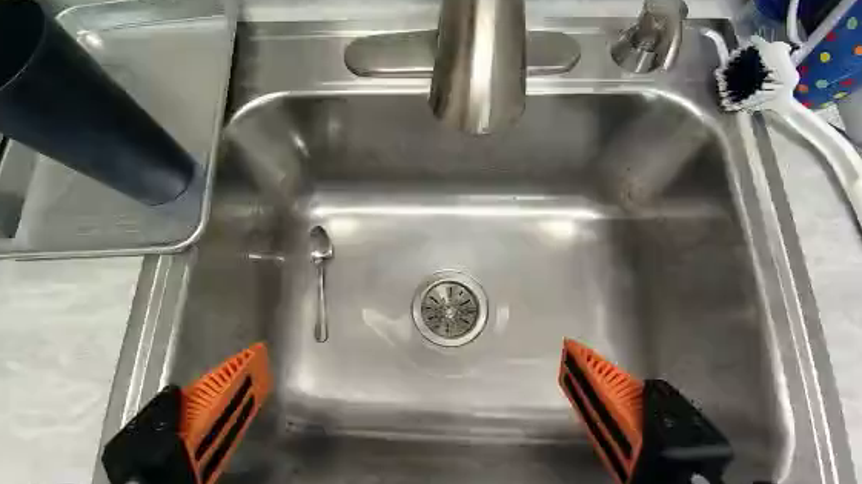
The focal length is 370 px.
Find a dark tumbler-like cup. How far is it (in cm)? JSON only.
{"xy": [99, 119], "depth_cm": 26.9}
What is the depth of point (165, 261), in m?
0.361
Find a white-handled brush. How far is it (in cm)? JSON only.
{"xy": [827, 151], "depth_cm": 35.0}
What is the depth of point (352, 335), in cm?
54.6
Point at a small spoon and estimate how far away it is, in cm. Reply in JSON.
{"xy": [318, 283], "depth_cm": 56.2}
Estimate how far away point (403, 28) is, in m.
0.433
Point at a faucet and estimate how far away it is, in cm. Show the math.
Position in the image: (483, 34)
Edges: (442, 4), (525, 10)
Apparent size = √((525 - 442)² + (10 - 4)²) = 83 px
True size ≈ 4.1 cm
Distance from the camera = focal length · true size / apparent size = 370 · 4.1 / 83 = 18.3 cm
